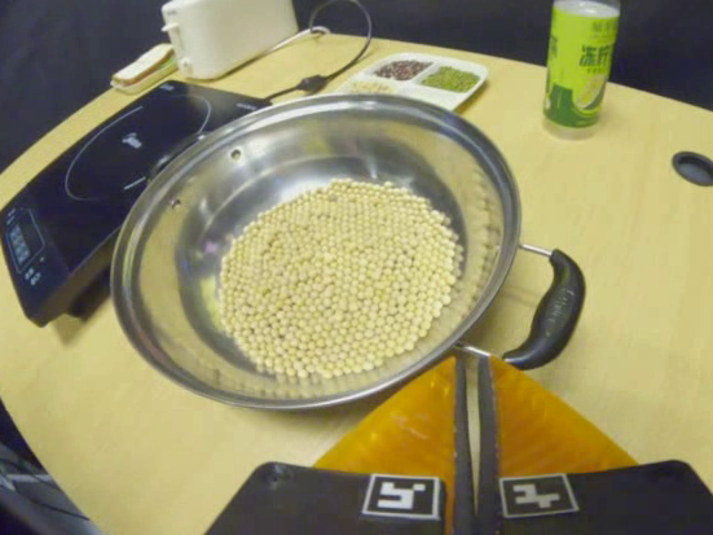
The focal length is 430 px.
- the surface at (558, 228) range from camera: 12 in
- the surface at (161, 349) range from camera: 8 in
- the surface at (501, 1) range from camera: 19 in
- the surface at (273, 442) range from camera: 10 in
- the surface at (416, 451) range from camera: 4 in
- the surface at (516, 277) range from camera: 11 in
